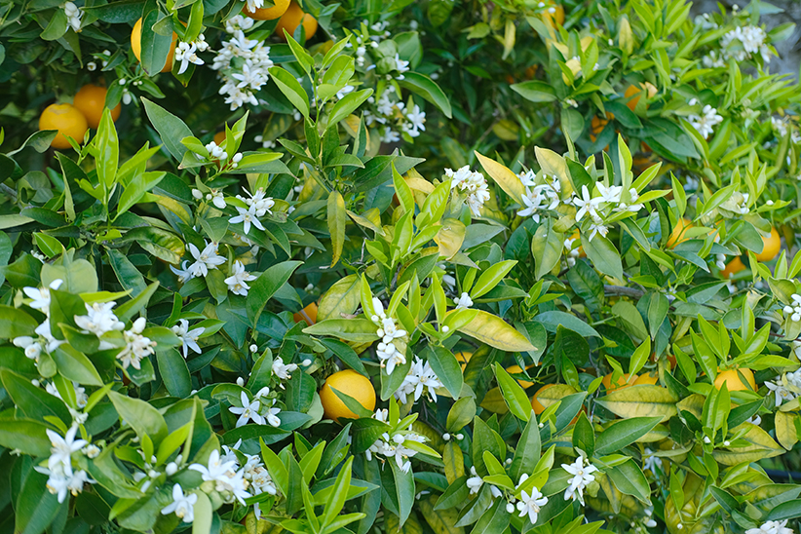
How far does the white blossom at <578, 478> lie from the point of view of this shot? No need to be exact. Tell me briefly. It's roughly 88 cm from the lens.
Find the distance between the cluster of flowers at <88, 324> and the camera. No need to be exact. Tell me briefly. Depth: 72 cm.
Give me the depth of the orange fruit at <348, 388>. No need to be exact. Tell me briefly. I'd say 91 cm.
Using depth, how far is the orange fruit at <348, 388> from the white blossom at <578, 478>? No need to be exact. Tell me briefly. Close to 27 cm.
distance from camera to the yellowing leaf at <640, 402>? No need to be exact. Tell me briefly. The yellowing leaf at <640, 402> sits about 99 cm away.
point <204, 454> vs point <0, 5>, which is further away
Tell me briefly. Point <0, 5> sits farther back.
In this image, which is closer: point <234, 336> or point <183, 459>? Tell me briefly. Point <183, 459> is in front.
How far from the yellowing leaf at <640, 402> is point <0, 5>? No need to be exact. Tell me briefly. That's roughly 94 cm.
